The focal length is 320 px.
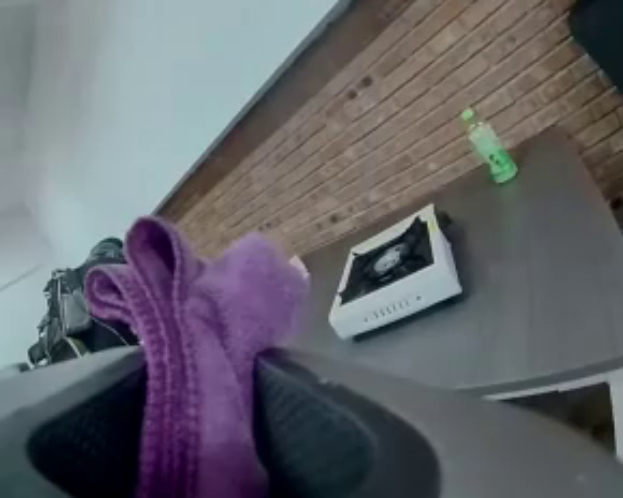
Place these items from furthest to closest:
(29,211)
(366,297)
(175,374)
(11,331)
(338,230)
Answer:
1. (29,211)
2. (11,331)
3. (338,230)
4. (366,297)
5. (175,374)

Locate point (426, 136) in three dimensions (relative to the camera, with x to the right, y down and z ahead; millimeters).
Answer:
(401, -363, 1086)

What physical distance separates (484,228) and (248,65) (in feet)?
2.983

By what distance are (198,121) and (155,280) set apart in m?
1.388

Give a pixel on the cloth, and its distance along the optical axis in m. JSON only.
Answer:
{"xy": [209, 290], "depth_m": 0.101}

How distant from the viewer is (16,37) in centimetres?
135.3

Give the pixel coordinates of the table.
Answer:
[553, 290]

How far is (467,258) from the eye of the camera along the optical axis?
2.401ft

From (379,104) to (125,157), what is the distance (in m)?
1.491

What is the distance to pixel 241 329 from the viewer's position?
10.2 centimetres

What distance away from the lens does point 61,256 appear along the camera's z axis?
11.808ft

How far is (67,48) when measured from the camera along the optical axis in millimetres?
1368

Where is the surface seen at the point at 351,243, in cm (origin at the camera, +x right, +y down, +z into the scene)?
(15.6, -2.0, 131.7)

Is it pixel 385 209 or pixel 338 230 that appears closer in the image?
pixel 385 209

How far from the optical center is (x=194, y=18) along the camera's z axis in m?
0.994

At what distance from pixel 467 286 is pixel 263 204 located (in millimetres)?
1108

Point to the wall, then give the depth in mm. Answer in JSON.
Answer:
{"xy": [381, 132], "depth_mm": 1143}

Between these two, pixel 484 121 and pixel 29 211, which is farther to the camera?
pixel 29 211

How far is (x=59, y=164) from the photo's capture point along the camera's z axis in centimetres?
221.0

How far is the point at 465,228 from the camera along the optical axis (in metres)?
0.838

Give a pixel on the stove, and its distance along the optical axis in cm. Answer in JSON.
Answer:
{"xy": [398, 273], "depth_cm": 69.9}
